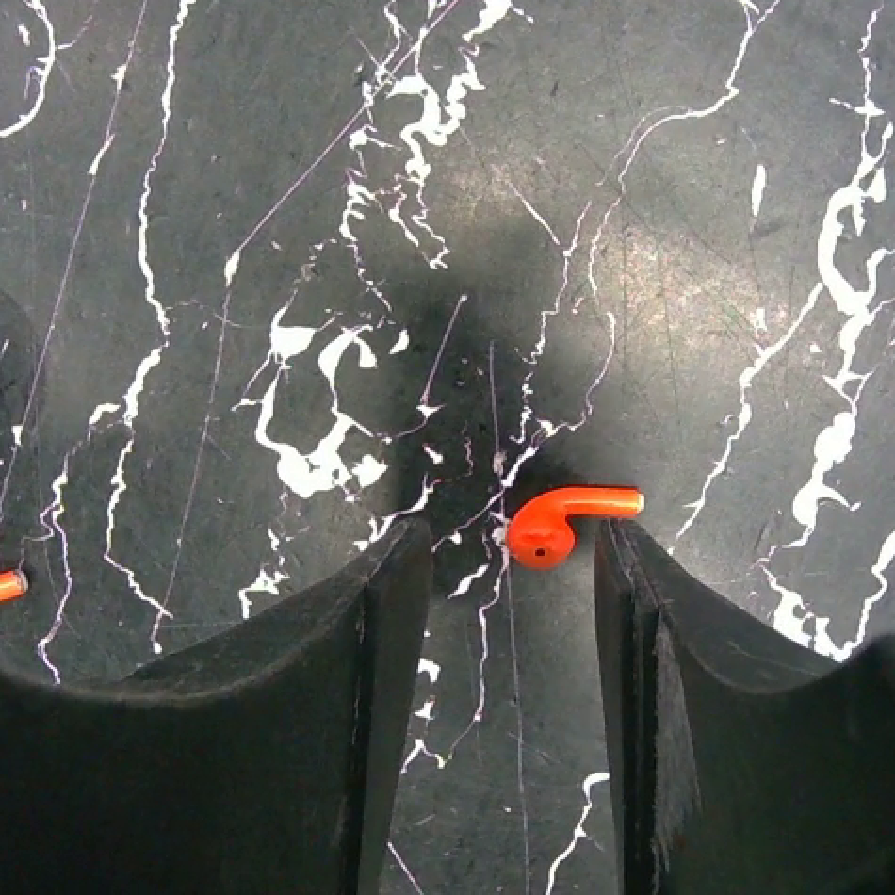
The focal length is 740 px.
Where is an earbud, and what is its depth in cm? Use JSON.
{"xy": [539, 532], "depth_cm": 16.8}
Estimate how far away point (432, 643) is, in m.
0.183
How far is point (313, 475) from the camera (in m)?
0.172
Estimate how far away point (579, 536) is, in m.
0.178
